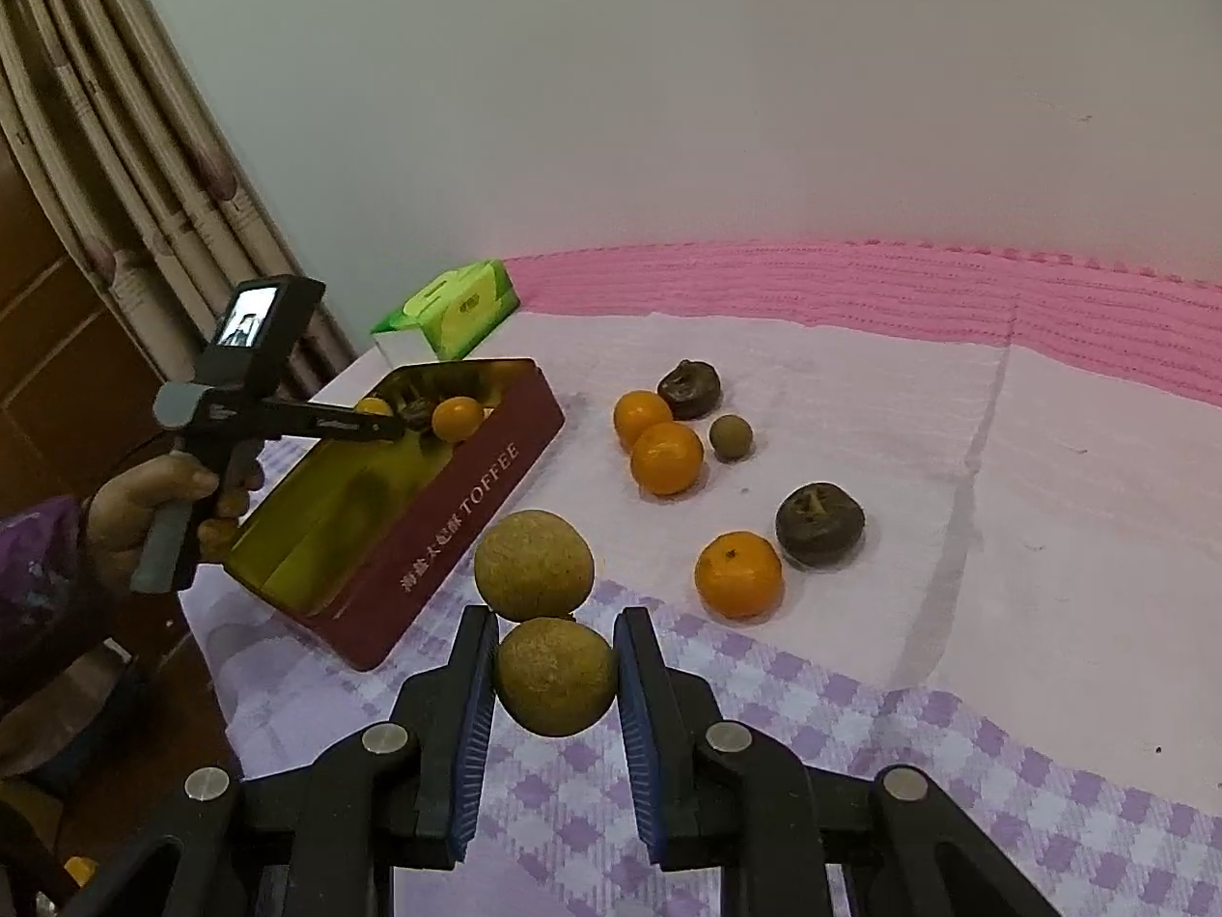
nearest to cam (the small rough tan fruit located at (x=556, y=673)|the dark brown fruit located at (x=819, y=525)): The small rough tan fruit
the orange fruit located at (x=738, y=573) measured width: 1.5 inches
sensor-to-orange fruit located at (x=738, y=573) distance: 9.6 inches
